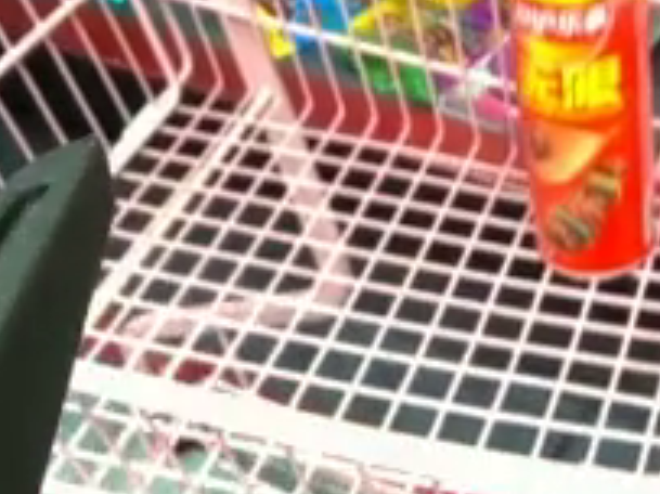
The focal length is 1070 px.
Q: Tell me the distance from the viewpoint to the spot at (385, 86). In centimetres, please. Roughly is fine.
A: Close to 84 cm.
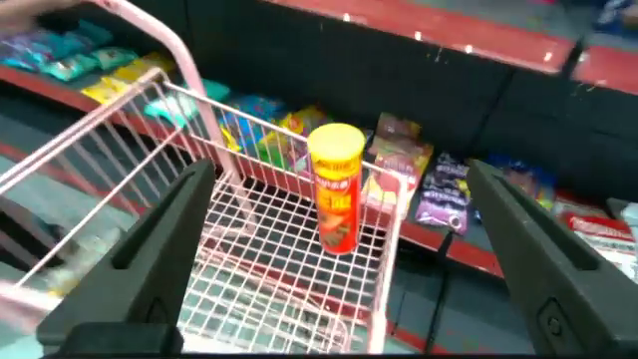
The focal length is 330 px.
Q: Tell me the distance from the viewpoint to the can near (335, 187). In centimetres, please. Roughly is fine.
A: Close to 42 cm.
